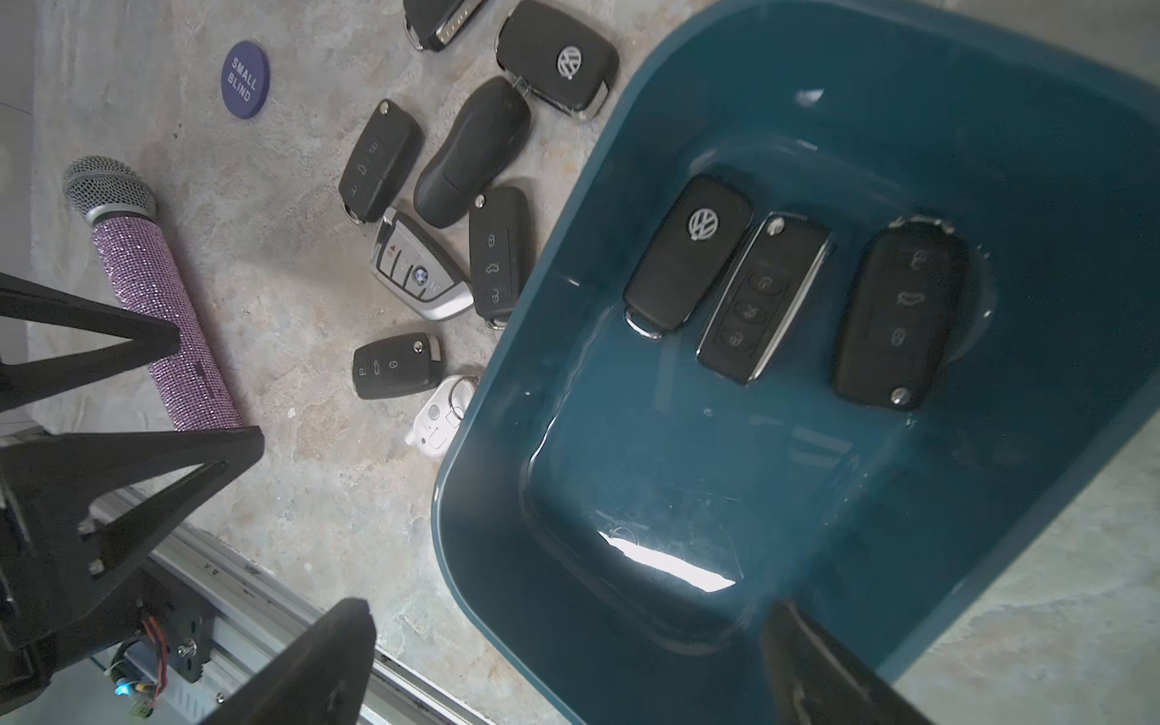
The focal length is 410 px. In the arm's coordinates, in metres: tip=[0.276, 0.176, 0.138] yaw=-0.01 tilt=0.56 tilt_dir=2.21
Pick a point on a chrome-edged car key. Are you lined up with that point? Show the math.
Chrome-edged car key: at (417, 270)
Spot straight below the gripper: (651, 482)
Error right in the image ~ -0.141 m
Error up in the image ~ 0.111 m
Image right, in the arm's axes = (cos(yaw), sin(yaw)) = (cos(-0.01), sin(-0.01)) = (1.000, -0.010)
Image up, in the arm's axes = (-sin(yaw), cos(yaw)) = (0.010, 1.000)
Move = error right * image right + error up * image up = -0.141 * (1.000, -0.010) + 0.111 * (0.010, 1.000) = (-0.140, 0.112) m
Goal = tip + move = (0.276, 0.176) + (-0.140, 0.112) = (0.136, 0.288) m
Distance to move = sqrt((-0.140)**2 + 0.112**2) = 0.179 m
Lined up (within 0.02 m)? 0.179 >= 0.02, so no
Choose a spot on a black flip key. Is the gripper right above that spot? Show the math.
Black flip key: at (908, 290)
Spot straight below the gripper: (651, 482)
Error right in the image ~ 0.099 m
Error up in the image ~ 0.082 m
Image right, in the arm's axes = (cos(yaw), sin(yaw)) = (cos(-0.01), sin(-0.01)) = (1.000, -0.010)
Image up, in the arm's axes = (-sin(yaw), cos(yaw)) = (0.010, 1.000)
Move = error right * image right + error up * image up = 0.099 * (1.000, -0.010) + 0.082 * (0.010, 1.000) = (0.100, 0.081) m
Goal = tip + move = (0.276, 0.176) + (0.100, 0.081) = (0.376, 0.257) m
Distance to move = sqrt(0.100**2 + 0.081**2) = 0.129 m
Lined up (within 0.02 m)? 0.129 >= 0.02, so no
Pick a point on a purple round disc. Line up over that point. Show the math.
Purple round disc: at (248, 66)
Spot straight below the gripper: (651, 482)
Error right in the image ~ -0.302 m
Error up in the image ~ 0.267 m
Image right, in the arm's axes = (cos(yaw), sin(yaw)) = (cos(-0.01), sin(-0.01)) = (1.000, -0.010)
Image up, in the arm's axes = (-sin(yaw), cos(yaw)) = (0.010, 1.000)
Move = error right * image right + error up * image up = -0.302 * (1.000, -0.010) + 0.267 * (0.010, 1.000) = (-0.299, 0.270) m
Goal = tip + move = (0.276, 0.176) + (-0.299, 0.270) = (-0.023, 0.446) m
Distance to move = sqrt((-0.299)**2 + 0.270**2) = 0.403 m
Lined up to begin with (within 0.02 m)? 0.403 >= 0.02, so no
